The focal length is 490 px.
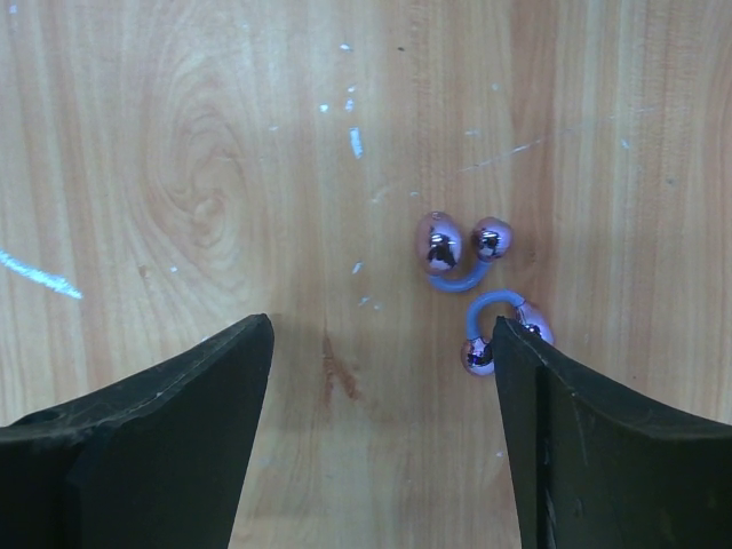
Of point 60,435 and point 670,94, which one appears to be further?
point 670,94

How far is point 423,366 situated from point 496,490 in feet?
0.179

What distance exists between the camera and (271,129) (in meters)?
0.147

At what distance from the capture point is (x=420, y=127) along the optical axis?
146 mm

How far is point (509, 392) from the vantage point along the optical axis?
0.395ft

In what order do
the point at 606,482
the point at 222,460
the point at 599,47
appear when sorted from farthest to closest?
the point at 599,47
the point at 222,460
the point at 606,482

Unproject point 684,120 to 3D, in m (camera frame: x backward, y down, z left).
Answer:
(-0.145, -0.048, -0.099)

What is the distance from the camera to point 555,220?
0.498 feet

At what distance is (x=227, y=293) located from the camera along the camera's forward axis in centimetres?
15.7

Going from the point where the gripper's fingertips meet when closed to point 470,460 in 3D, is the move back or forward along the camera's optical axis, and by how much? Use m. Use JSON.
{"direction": "forward", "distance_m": 0.019}

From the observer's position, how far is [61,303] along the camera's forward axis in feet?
0.517

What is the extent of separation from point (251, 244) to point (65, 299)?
2.37 inches

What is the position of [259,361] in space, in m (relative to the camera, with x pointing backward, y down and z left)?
(-0.139, 0.024, 0.029)

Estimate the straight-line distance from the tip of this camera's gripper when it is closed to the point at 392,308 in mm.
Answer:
12

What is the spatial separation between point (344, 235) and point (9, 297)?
105 millimetres

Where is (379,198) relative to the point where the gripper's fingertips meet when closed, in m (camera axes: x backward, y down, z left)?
(-0.001, -0.040, 0.000)

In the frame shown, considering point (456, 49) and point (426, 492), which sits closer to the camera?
point (456, 49)

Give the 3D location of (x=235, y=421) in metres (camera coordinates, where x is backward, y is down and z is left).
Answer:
(-0.119, 0.035, 0.031)

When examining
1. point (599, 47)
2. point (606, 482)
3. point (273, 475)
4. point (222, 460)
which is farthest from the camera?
point (273, 475)

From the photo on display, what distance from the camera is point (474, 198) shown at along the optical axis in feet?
0.494

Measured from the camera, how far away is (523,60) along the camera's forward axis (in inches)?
5.60

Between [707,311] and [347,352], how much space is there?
0.401 ft

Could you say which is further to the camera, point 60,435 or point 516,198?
point 516,198

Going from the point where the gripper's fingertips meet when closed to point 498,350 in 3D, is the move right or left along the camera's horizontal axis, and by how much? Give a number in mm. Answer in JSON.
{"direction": "right", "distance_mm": 33}

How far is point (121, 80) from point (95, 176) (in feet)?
0.095

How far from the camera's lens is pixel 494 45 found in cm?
14.1

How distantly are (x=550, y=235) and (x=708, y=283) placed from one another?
58 millimetres
